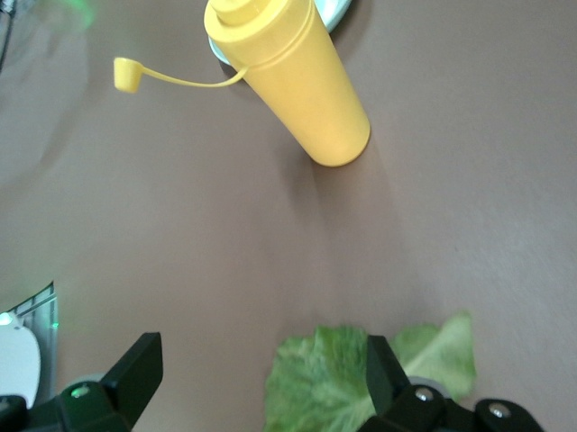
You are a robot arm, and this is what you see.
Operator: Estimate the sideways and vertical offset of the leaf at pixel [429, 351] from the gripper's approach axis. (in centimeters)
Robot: Right: 10 cm and down: 3 cm.
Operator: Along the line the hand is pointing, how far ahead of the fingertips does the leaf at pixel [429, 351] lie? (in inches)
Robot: Approximately 2 in.
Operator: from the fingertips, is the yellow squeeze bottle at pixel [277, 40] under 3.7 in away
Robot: No.
